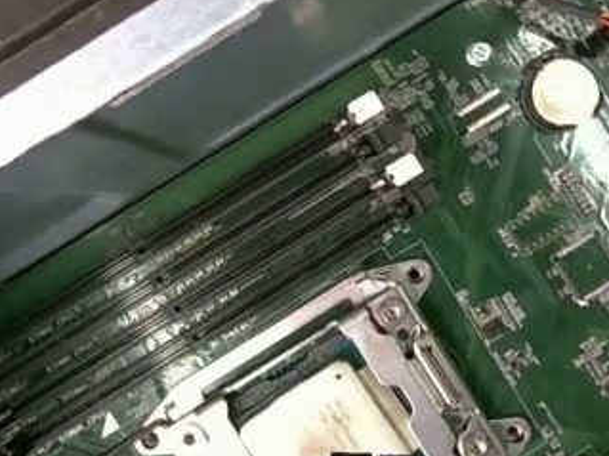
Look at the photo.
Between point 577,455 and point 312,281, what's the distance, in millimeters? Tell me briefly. Going straight from point 577,455 to point 312,281 covers 95 mm.
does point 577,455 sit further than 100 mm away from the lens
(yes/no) yes
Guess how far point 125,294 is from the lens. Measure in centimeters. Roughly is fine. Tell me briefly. From the viewpoint of this photo, point 125,294 is 23 cm away.
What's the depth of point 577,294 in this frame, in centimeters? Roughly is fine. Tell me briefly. The estimated depth of point 577,294 from the camera is 23 cm.
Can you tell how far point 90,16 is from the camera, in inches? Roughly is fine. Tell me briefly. Looking through the camera, point 90,16 is about 3 in away.
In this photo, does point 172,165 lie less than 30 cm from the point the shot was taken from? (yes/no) yes
